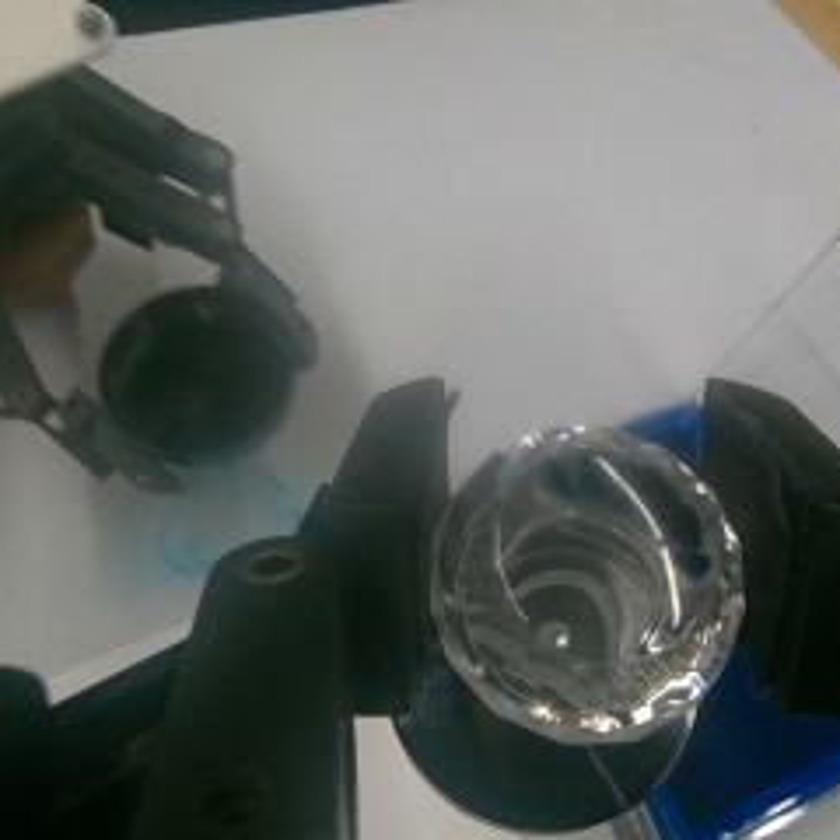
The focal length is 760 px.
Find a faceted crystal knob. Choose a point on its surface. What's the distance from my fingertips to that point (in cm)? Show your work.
Where the fingertips would meet: pixel (573, 464), depth ≈ 11.2 cm
Faceted crystal knob: pixel (589, 551), depth ≈ 8.6 cm
Ahead = object depth − fingertip depth = 8.6 − 11.2 = -2.6 cm
Right of the fingertips ≈ 0.0 cm
Down from the fingertips ≈ 0.8 cm
Distance = √(ahead² + right² + down²) = √((-2.6)² + 0.0² + 0.8²) = 2.7 cm
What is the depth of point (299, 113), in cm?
38.3
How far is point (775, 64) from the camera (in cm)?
44.7
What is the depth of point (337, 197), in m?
0.353
